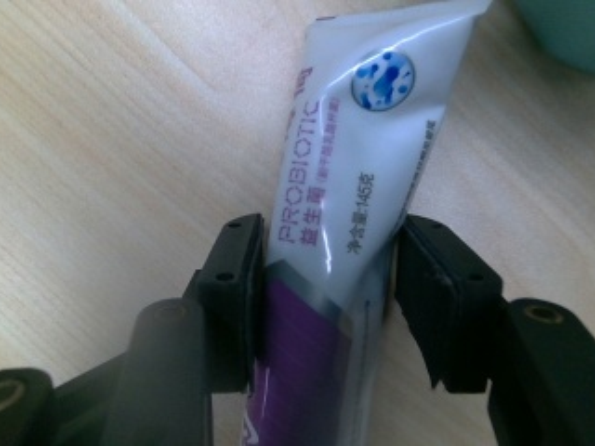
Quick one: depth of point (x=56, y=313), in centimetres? 11.6
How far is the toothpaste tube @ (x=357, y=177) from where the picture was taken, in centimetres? 7.8
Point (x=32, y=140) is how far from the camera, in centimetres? 11.0
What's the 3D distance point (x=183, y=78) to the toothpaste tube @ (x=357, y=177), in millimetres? 60
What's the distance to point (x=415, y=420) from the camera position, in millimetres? 121
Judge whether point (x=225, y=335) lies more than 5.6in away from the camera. no
